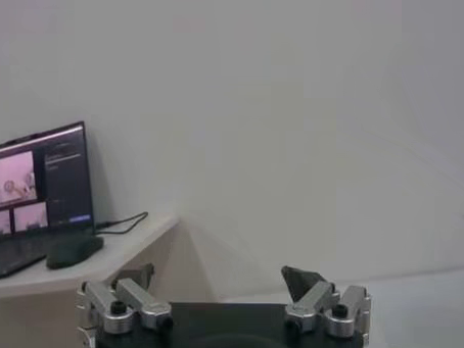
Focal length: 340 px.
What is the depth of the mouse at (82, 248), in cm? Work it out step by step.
True size ≈ 9.3 cm
Endpoints: (46, 259), (104, 243)
Apparent size = √((104 − 46)² + (259 − 243)²) = 60 px
Depth = focal length × true size ÷ apparent size = 340 × 9.3 ÷ 60 = 52.7 cm
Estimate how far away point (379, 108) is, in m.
0.639
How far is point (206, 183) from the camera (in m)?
0.735
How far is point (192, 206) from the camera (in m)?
0.749
